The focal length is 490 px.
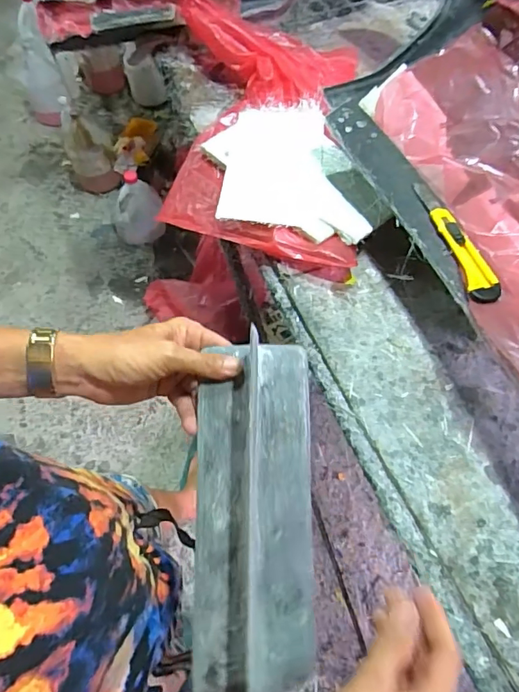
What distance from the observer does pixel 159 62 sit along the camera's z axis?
38.27 inches

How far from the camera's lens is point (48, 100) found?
179.1 cm

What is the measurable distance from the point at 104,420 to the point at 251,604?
3.676 feet

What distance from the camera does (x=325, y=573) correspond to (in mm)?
1212

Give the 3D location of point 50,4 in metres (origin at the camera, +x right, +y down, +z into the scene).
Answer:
(-0.399, -0.652, 0.928)

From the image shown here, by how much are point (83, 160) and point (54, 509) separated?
5.085 feet

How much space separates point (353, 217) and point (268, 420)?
437mm

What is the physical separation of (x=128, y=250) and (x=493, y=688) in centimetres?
146.5

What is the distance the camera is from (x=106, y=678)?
0.323 metres

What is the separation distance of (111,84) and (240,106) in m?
1.341

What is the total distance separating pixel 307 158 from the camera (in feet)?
2.554

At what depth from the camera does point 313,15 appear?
106.0 centimetres

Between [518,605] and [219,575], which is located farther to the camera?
[518,605]

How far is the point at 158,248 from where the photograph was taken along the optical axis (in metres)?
1.623

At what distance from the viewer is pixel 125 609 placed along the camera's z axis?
1.147 feet

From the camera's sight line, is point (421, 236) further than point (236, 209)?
No

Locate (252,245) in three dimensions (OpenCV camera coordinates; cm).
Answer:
(-1.1, -15.6, 74.9)

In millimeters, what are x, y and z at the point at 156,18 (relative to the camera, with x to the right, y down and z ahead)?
(-186, -590, 877)

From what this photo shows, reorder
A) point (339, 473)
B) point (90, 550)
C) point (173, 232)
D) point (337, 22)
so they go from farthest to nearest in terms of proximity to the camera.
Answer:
1. point (173, 232)
2. point (339, 473)
3. point (337, 22)
4. point (90, 550)

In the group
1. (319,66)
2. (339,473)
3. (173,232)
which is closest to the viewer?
(319,66)

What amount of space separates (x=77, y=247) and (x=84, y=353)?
140.9cm

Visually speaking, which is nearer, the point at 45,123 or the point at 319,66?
the point at 319,66

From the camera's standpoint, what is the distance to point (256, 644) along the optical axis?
34.9 cm
